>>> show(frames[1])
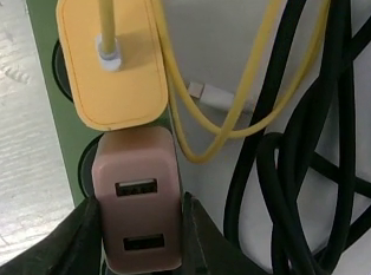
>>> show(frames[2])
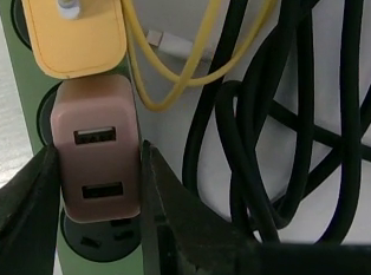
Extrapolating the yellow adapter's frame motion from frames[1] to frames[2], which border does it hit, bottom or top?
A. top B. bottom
A.
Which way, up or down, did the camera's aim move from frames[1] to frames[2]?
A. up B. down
B.
